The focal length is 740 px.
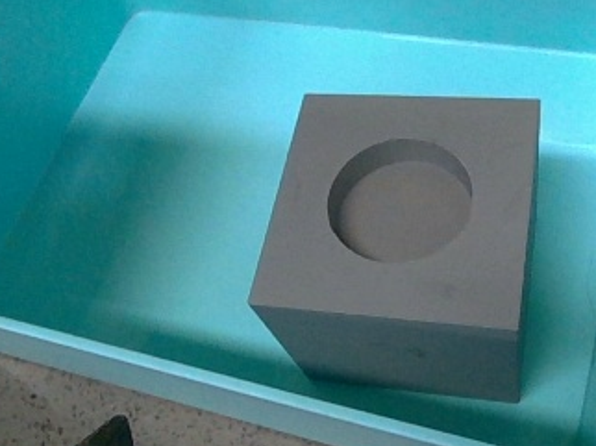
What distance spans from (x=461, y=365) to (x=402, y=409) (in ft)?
0.165

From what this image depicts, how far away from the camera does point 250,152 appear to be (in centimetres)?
38.9

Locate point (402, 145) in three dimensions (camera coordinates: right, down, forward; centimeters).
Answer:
(3.8, -2.8, 26.9)

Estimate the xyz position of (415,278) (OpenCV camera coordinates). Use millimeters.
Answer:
(38, 18, 236)

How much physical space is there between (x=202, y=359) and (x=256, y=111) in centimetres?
14.1

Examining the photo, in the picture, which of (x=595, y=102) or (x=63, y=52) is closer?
(x=595, y=102)

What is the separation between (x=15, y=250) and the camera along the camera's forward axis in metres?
0.398

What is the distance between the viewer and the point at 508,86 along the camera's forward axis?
36.8 cm

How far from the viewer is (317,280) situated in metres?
0.246

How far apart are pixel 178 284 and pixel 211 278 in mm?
17

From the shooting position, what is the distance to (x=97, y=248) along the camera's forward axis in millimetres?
384

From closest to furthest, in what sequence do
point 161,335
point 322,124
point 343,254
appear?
point 343,254 → point 322,124 → point 161,335

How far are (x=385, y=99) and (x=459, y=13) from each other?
12.2 cm

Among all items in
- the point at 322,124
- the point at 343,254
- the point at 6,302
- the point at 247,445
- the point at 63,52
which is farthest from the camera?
the point at 63,52

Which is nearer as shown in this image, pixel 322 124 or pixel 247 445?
pixel 322 124

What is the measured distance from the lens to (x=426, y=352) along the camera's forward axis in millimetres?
252

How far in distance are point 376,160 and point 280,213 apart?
41mm

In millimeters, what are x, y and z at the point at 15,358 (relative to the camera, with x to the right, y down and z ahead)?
(-136, 66, 366)

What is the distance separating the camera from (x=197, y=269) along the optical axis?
0.360 meters

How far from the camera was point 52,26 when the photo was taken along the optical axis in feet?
1.359

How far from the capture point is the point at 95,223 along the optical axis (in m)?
0.393

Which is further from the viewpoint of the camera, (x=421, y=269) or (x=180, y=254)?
(x=180, y=254)

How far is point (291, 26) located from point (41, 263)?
0.617 ft
